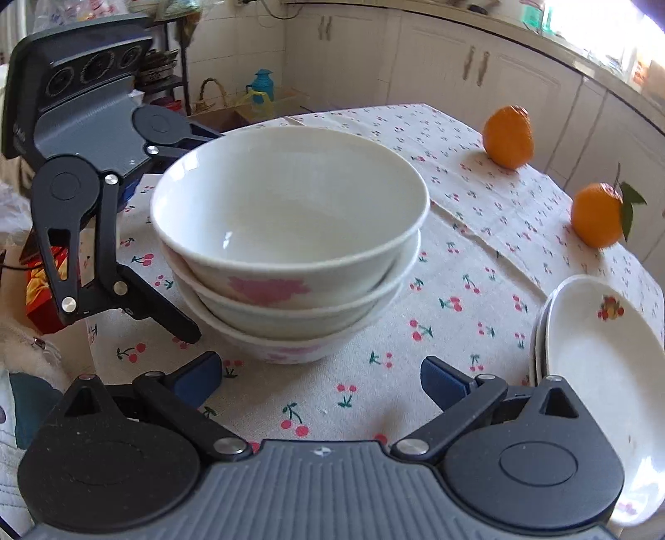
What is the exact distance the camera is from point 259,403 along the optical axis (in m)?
0.143

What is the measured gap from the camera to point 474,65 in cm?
78.1

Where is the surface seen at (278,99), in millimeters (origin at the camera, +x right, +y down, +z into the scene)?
(-259, -1096, 1583)

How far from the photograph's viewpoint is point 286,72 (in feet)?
5.164

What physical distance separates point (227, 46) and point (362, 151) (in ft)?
5.796

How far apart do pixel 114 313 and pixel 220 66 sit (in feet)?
5.786

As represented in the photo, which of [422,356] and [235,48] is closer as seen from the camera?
[422,356]

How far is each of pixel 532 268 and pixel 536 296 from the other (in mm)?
37

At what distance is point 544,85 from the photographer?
0.626m

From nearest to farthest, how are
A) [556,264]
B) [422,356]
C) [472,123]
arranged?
[422,356] → [556,264] → [472,123]

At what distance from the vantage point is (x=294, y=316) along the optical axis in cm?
9.9

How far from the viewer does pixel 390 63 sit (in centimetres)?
104.5

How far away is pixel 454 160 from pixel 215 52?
1.625 meters

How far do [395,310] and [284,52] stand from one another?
76.91 inches

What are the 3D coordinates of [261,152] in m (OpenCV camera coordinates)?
(-0.032, -0.069, 0.148)

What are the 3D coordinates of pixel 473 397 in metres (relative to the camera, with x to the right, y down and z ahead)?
(0.044, 0.032, 0.078)

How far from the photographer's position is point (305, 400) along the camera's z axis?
5.80 inches

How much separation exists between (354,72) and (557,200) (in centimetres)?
126.2

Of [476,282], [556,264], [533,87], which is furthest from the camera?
[533,87]

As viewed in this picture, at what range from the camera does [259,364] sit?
0.157 m

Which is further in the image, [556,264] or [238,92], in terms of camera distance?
[238,92]

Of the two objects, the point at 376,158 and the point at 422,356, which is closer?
the point at 376,158

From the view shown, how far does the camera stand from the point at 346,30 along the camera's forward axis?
1091 mm
